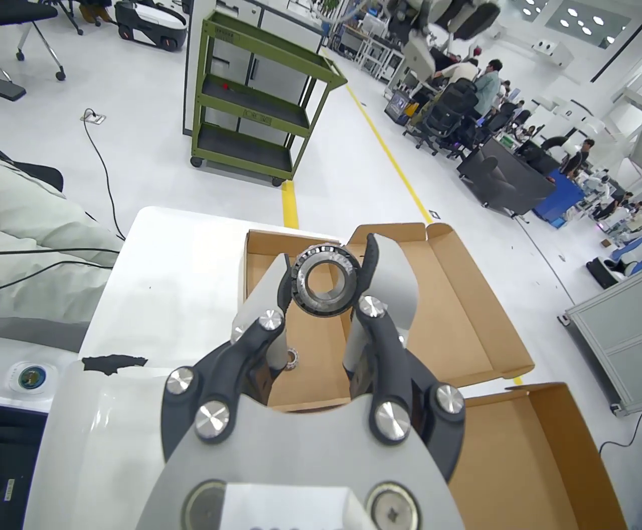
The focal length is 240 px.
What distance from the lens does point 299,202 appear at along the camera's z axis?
5.247ft

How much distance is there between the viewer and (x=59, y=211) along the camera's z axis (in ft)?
1.771

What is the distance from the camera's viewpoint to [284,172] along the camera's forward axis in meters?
1.524

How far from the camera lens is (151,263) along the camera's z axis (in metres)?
0.435

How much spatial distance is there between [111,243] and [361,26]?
5821mm

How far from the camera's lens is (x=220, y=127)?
1561mm

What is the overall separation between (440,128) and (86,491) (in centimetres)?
392.0

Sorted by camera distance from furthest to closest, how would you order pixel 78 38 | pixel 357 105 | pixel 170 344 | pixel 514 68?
1. pixel 514 68
2. pixel 357 105
3. pixel 78 38
4. pixel 170 344

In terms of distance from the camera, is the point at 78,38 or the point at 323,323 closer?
the point at 323,323

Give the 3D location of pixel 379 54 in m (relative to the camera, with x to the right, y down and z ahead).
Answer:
(1.265, -3.819, 4.364)

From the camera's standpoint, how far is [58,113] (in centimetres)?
131.2

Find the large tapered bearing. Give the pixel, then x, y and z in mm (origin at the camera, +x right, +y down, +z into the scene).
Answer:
(326, 307), at (6, 27, 122)

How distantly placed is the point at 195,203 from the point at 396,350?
4.694ft

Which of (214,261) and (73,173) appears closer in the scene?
(214,261)

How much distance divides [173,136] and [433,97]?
316.9 centimetres

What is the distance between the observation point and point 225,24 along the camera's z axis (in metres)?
1.119

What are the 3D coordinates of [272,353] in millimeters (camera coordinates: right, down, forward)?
(-16, 36, 88)

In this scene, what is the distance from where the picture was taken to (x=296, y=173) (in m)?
1.773
